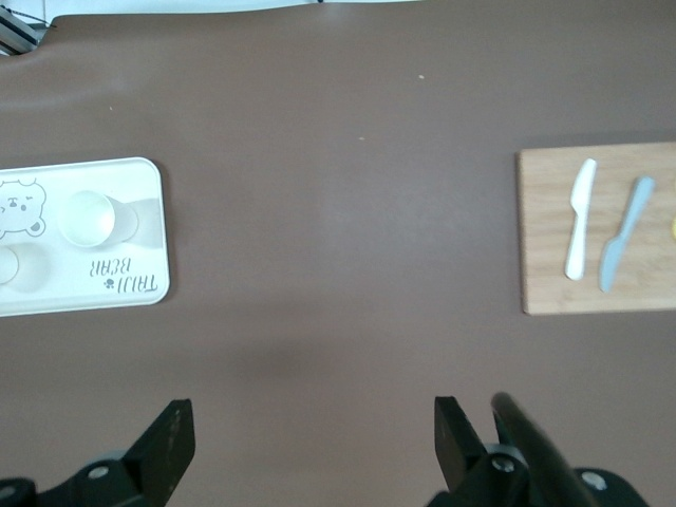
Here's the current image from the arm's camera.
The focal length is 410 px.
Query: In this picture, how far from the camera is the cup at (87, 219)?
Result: Depth: 58.6 cm.
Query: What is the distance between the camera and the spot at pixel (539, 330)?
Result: Looks like 60.0 cm.
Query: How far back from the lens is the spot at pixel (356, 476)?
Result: Somewhere near 61.1 cm.
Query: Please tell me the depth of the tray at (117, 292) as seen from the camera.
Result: The tray at (117, 292) sits about 61.8 cm away.
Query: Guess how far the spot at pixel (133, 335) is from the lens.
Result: It's roughly 62.0 cm from the lens.
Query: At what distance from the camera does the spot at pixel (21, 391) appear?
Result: 62.6 cm.
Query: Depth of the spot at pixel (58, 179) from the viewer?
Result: Maybe 62.2 cm.
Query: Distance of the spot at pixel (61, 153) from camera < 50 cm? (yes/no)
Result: No.
